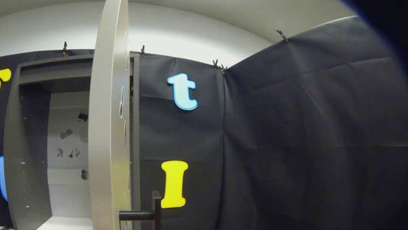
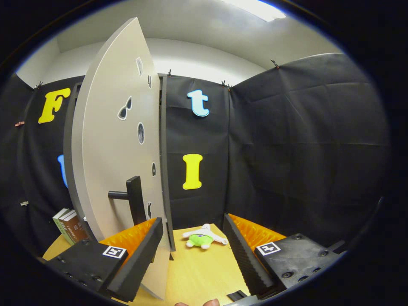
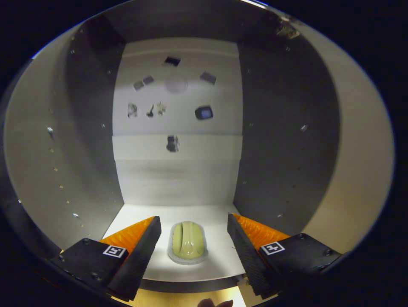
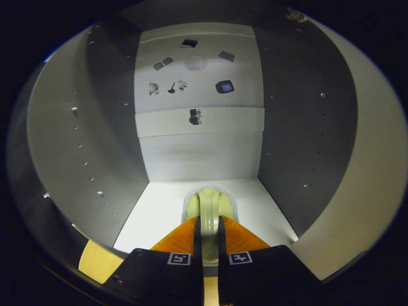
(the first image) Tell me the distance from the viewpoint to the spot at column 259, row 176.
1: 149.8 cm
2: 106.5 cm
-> 2
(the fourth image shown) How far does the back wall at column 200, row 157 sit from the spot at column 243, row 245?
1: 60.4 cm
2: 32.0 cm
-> 2
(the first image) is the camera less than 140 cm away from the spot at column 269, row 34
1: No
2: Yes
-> 1
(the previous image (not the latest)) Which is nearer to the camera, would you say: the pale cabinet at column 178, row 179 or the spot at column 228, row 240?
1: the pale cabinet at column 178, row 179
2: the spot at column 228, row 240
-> 2
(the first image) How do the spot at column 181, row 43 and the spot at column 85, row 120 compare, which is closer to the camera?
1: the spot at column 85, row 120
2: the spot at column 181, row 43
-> 1
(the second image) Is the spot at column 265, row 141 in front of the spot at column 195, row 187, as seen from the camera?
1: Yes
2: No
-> 1
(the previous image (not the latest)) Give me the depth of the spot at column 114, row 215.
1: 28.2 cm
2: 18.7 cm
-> 1
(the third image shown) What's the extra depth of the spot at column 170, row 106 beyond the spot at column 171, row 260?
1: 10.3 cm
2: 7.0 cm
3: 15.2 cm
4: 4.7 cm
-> 3
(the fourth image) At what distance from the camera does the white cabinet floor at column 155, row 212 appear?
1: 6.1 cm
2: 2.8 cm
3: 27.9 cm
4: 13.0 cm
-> 3
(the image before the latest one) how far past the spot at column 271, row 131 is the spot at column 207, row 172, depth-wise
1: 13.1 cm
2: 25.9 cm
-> 1
